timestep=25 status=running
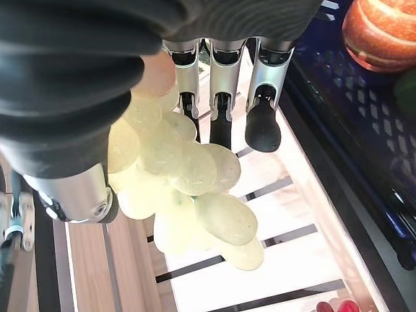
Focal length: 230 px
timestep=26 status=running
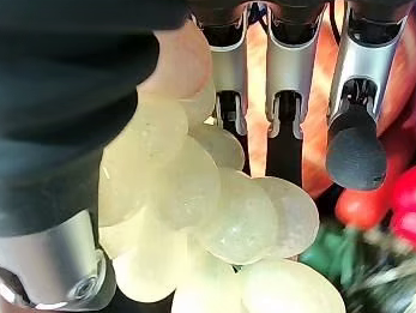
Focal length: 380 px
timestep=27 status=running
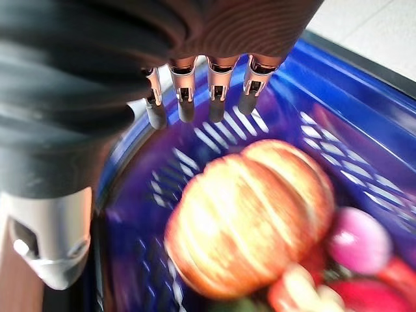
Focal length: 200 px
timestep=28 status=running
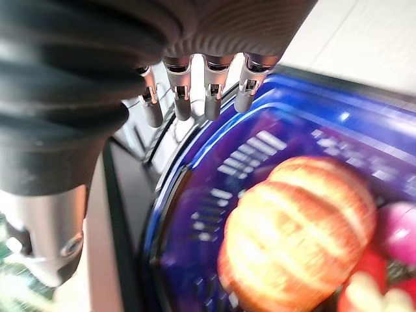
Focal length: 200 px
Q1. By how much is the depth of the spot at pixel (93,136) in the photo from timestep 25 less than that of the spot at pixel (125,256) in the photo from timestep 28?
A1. 0.187 meters.

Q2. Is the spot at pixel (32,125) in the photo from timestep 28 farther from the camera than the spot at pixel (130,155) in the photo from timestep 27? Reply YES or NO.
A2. NO.

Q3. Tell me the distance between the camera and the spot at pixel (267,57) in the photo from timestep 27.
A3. 0.093 meters.

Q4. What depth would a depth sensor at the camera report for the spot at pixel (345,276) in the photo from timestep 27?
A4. 0.219 meters.

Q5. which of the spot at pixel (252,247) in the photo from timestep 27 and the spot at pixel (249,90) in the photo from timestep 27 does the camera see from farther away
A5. The spot at pixel (252,247) in the photo from timestep 27.

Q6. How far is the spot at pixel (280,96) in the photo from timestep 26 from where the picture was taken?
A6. 0.140 meters.

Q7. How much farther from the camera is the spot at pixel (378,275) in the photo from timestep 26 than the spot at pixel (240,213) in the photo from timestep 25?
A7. 0.190 meters.

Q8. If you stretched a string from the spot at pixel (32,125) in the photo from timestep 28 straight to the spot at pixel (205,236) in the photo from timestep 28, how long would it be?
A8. 0.301 meters.

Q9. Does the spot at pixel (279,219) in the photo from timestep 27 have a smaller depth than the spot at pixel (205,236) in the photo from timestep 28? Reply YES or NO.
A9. YES.

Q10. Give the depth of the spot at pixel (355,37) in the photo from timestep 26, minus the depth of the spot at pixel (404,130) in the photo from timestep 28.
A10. -0.051 meters.

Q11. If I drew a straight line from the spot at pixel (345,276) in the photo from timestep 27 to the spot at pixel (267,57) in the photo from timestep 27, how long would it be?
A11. 0.245 meters.

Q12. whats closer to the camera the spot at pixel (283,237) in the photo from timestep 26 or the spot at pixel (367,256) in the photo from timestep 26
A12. The spot at pixel (283,237) in the photo from timestep 26.

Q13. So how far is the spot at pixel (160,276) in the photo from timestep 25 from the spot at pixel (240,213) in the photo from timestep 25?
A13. 0.339 meters.

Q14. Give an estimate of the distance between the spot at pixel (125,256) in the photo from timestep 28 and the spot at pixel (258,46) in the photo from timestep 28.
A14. 0.248 meters.

